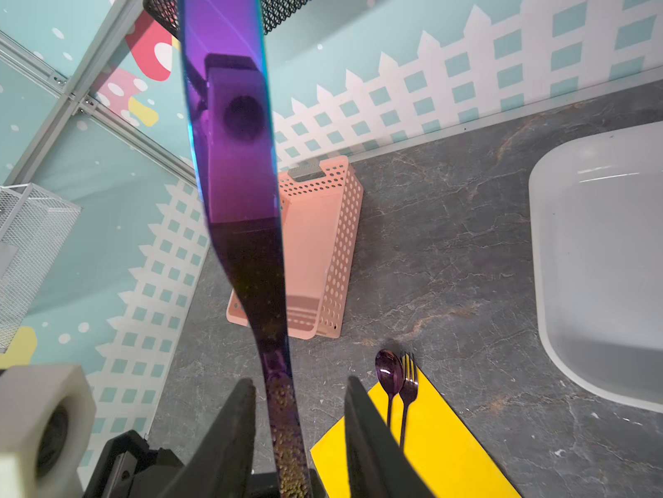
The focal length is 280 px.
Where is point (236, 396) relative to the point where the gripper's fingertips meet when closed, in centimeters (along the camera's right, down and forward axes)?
(-1.6, -0.6, -1.4)

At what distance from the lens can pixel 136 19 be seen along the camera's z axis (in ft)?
1.263

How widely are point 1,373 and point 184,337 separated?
0.687 m

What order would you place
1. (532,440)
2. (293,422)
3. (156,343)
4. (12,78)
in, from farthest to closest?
(156,343), (12,78), (532,440), (293,422)

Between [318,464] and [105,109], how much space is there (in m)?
0.826

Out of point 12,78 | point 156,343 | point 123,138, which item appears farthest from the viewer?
point 156,343

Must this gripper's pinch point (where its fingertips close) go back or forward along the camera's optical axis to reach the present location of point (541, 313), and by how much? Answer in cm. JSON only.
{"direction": "forward", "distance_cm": 19.8}

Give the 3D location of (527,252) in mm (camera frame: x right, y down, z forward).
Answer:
(240, 3, 379)

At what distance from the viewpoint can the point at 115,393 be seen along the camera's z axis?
630mm

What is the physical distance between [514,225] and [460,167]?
0.122m

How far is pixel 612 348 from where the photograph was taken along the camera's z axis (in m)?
0.310

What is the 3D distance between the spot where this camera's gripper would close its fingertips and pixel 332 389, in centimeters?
37.7

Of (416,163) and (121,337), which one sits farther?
(121,337)

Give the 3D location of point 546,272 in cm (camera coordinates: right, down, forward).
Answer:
(24.0, 2.4, 34.8)

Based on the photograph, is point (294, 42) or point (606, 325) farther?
point (294, 42)

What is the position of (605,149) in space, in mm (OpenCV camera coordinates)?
(292, -102, 334)

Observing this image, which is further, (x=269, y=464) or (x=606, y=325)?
(x=269, y=464)

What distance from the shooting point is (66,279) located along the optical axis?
0.553m

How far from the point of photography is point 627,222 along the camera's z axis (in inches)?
13.33

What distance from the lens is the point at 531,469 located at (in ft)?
1.017

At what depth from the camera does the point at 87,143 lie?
589 millimetres

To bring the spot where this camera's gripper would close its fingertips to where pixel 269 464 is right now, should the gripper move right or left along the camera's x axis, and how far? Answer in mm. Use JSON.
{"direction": "left", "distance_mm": 89}

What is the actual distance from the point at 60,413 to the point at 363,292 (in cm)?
41.3

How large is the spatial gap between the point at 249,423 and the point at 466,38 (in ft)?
1.620

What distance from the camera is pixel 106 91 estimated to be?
1.864ft

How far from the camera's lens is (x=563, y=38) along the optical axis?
388mm

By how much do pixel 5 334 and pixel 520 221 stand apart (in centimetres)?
78.5
